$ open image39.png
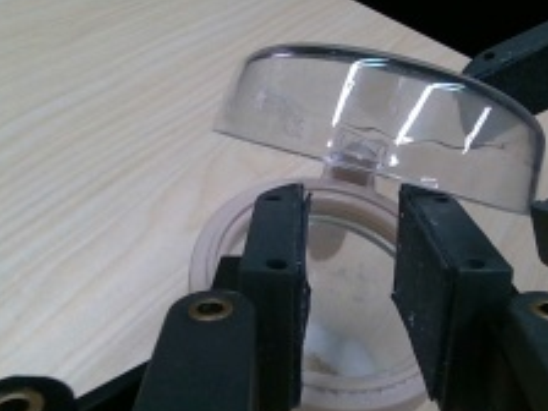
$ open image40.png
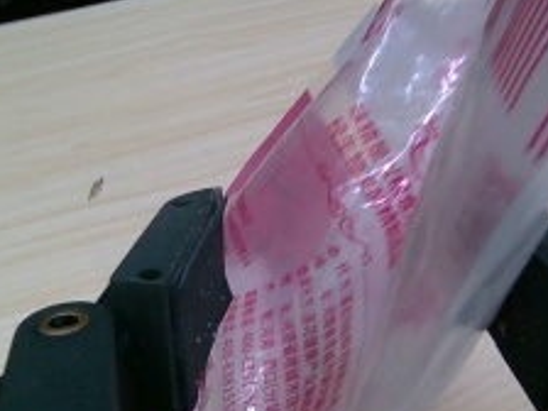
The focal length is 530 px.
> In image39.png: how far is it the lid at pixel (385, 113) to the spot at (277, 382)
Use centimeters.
5.5
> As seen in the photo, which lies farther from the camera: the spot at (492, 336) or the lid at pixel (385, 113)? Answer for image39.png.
lid at pixel (385, 113)
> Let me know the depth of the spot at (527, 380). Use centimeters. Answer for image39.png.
6.2
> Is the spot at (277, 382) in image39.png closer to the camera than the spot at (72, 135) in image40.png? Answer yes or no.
Yes
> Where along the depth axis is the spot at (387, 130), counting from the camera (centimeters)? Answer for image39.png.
10.3
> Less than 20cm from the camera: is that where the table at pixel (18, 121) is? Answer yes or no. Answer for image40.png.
No
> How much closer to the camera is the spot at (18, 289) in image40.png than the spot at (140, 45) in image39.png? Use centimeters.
14.9
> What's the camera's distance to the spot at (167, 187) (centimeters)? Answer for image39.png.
29.3
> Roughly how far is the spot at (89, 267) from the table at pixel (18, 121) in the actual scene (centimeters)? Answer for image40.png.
13.4
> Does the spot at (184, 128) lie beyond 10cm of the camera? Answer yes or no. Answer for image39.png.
Yes
